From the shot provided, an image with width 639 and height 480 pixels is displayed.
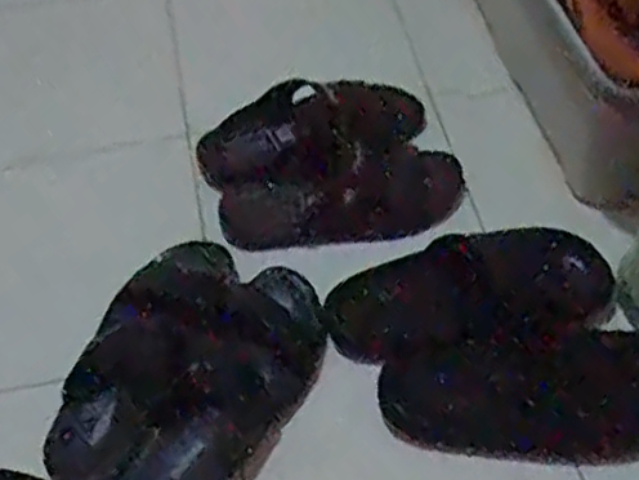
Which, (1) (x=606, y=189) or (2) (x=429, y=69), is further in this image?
(2) (x=429, y=69)

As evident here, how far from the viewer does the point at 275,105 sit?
3.423ft

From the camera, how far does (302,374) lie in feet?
2.889

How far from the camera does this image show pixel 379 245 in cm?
100.0

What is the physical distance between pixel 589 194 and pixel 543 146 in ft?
0.284

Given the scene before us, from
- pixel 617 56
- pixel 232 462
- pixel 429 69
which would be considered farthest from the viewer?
pixel 429 69

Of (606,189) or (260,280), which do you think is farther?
(606,189)

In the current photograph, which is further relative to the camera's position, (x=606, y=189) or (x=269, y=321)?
(x=606, y=189)

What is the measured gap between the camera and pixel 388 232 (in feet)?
3.319

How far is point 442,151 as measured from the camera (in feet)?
3.461

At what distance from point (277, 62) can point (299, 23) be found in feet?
0.223

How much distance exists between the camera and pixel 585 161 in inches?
41.26

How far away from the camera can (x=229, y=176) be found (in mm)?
1005

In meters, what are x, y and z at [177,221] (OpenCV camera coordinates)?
(-0.167, -0.022, 1.032)

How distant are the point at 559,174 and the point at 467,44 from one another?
21.4 centimetres

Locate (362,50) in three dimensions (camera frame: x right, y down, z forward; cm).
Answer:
(6.2, -27.1, 126.7)

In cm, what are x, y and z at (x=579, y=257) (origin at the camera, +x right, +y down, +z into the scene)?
(25.4, 1.7, 86.3)

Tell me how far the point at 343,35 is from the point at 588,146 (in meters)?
0.418

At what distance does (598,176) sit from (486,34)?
0.249 m

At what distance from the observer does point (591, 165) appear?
41.08 inches

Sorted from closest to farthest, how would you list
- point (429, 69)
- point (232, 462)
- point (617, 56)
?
point (232, 462) → point (617, 56) → point (429, 69)

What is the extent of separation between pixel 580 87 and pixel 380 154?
248mm

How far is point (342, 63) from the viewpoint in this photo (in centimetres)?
125.6
